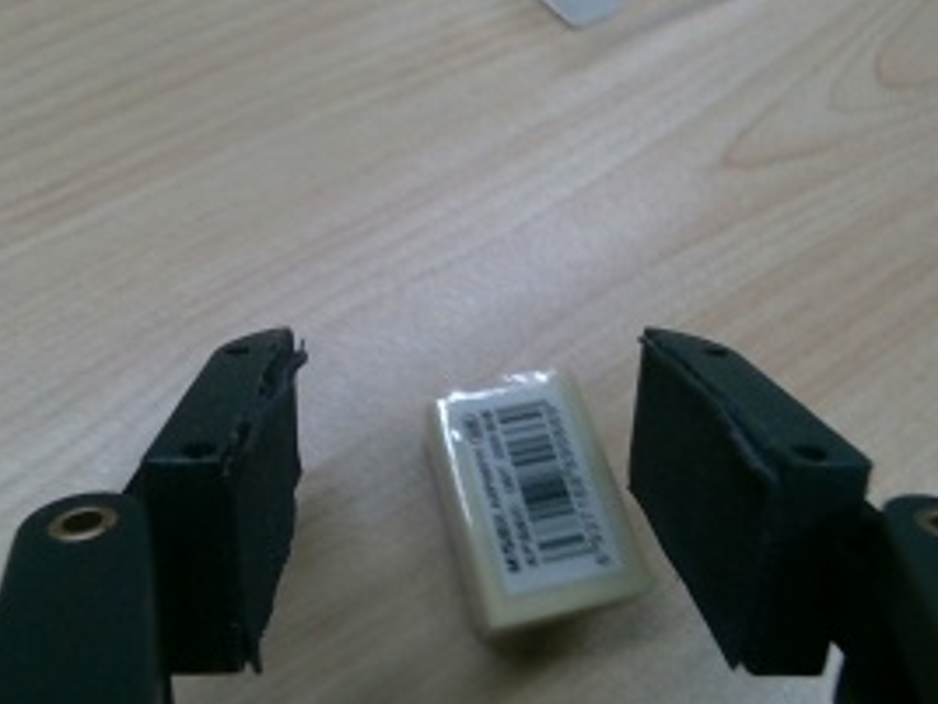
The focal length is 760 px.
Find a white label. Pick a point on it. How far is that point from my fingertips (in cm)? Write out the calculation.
Where the fingertips would meet: pixel (457, 394), depth ≈ 11.4 cm
White label: pixel (544, 509), depth ≈ 10.4 cm
Forward = object depth − fingertip depth = 10.4 − 11.4 = -1.0 cm
Right of the fingertips ≈ 1.1 cm
Down from the fingertips ≈ 1.5 cm
Total distance = √(forward² + right² + down²) = √((-1.0)² + 1.1² + 1.5²) = 2.1 cm
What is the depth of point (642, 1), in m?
0.174
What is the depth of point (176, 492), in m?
0.069
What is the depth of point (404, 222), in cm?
14.1
